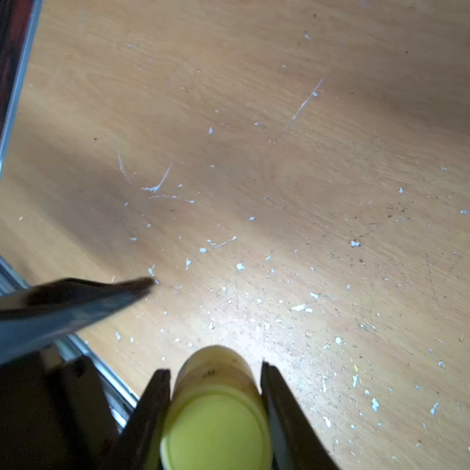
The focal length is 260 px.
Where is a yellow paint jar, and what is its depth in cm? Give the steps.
Pixel: (216, 433)
Opposite edges: (169, 407), (264, 407)
Apparent size = 264 - 169 = 95 px
Physical size ≈ 2.7 cm
Depth = focal length × physical size / apparent size = 260 × 2.7 / 95 = 7.4 cm
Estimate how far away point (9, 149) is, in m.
0.462
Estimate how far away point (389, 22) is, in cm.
22.9
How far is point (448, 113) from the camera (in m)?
0.216
